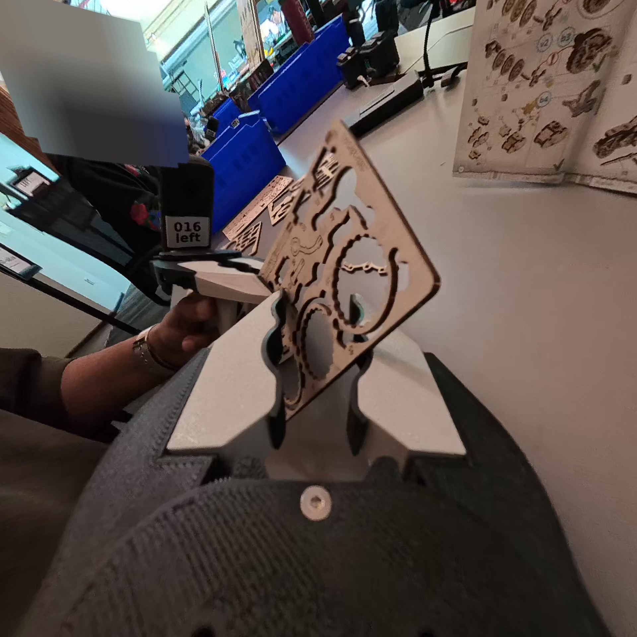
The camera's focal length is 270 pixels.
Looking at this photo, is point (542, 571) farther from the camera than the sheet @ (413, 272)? No
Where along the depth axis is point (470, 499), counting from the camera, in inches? 2.1
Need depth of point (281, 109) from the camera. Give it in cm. 71.7
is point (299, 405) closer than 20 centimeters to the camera Yes
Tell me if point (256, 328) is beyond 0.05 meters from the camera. Yes
